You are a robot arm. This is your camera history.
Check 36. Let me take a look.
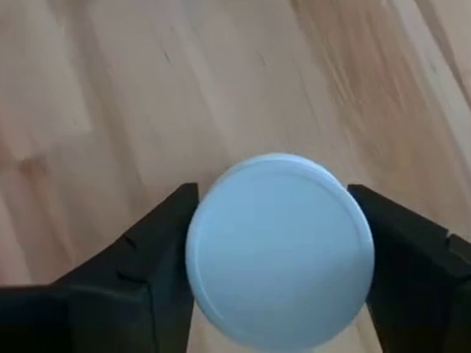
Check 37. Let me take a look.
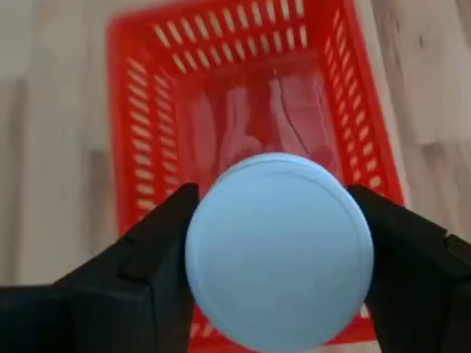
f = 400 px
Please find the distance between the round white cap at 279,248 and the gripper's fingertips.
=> That's about 3.3 cm.
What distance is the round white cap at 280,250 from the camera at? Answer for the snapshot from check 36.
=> Around 7.4 cm.
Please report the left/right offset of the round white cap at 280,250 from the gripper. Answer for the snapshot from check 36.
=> That's 0.3 cm to the left.
